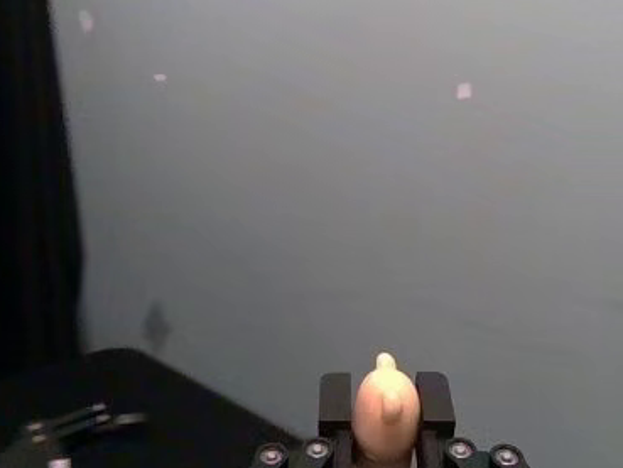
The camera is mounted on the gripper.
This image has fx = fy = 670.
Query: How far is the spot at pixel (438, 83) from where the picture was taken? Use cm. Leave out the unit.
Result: 50.4
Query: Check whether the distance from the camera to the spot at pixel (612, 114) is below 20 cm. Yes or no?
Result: No
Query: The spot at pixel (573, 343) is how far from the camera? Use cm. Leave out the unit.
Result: 46.2
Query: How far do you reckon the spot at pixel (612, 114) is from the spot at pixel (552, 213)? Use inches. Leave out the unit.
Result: 3.2
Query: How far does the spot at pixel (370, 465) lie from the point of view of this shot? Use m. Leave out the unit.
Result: 0.152
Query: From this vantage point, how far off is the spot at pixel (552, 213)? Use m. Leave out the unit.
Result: 0.454
